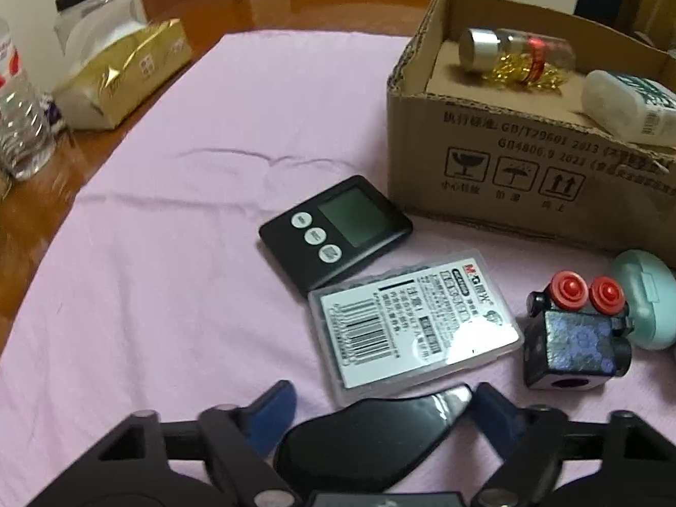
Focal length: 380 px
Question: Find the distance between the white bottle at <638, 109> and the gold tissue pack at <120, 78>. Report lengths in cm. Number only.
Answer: 43.0

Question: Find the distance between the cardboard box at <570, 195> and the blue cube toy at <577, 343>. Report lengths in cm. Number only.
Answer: 7.7

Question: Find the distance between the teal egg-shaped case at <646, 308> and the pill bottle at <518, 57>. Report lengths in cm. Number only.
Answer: 21.6

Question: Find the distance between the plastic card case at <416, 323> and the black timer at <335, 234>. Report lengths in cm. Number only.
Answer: 6.5

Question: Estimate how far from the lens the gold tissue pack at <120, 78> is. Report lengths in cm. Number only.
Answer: 24.2

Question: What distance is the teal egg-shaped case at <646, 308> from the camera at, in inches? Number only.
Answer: 6.5

